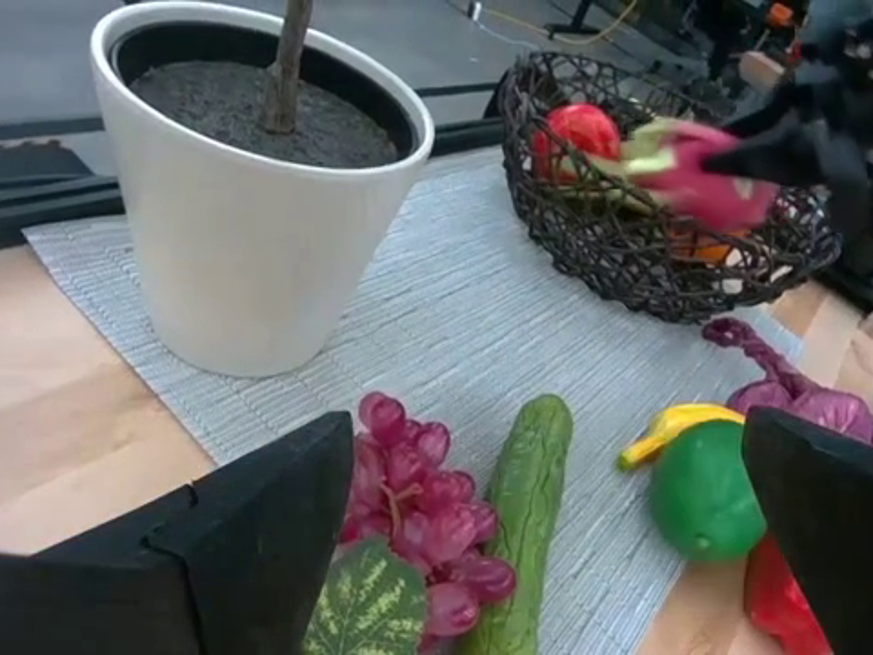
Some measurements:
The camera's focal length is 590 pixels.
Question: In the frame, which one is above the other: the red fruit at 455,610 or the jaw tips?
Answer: the jaw tips

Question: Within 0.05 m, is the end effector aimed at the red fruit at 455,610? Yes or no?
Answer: no

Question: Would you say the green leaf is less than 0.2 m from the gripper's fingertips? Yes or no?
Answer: yes

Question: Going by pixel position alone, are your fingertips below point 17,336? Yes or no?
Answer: yes

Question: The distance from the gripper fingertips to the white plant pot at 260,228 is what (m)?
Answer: roughly 0.162 m

